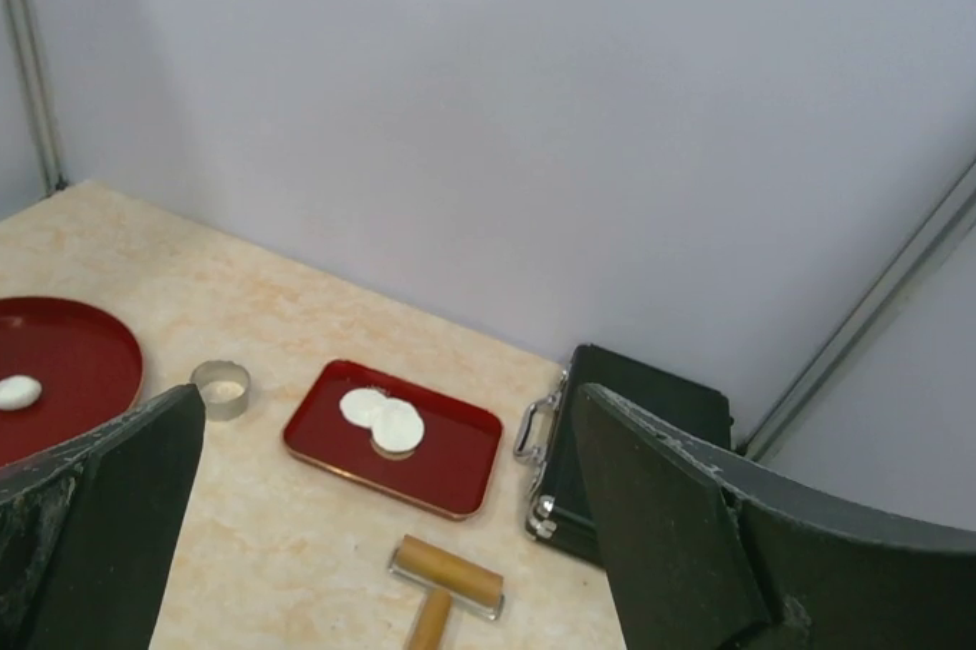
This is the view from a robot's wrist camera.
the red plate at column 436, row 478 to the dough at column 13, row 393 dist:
48.1 cm
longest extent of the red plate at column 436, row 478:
24.3 cm
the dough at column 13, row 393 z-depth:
68.0 cm
